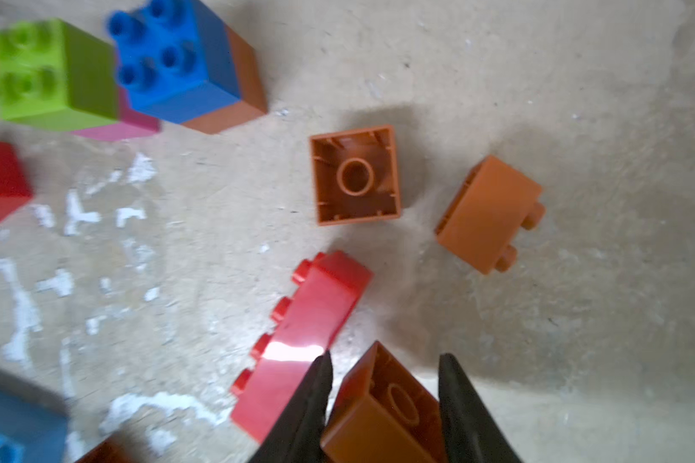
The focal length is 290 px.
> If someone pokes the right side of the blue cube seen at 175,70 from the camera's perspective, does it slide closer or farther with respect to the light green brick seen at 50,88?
closer
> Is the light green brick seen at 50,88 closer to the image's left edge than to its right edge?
yes
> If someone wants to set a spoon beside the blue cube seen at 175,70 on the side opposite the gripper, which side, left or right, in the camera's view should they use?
left
